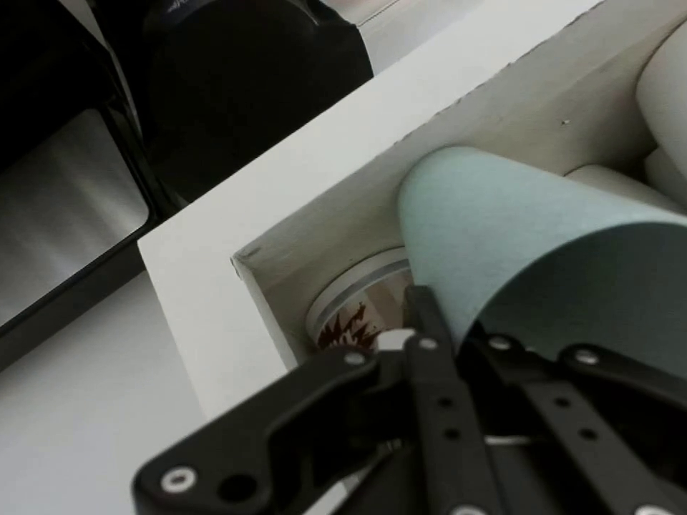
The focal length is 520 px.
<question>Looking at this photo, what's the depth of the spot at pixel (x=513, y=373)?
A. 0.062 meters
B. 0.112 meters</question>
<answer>B. 0.112 meters</answer>
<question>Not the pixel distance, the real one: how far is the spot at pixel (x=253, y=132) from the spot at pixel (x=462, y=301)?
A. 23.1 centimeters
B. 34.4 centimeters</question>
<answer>B. 34.4 centimeters</answer>
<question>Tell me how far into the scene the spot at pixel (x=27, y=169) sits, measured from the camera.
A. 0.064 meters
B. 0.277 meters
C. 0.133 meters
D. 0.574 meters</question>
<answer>D. 0.574 meters</answer>
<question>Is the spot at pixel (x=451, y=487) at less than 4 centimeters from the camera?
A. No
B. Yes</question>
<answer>A. No</answer>
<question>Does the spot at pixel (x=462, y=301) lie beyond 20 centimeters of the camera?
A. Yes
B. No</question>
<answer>B. No</answer>
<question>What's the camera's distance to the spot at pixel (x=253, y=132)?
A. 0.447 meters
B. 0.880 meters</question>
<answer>A. 0.447 meters</answer>
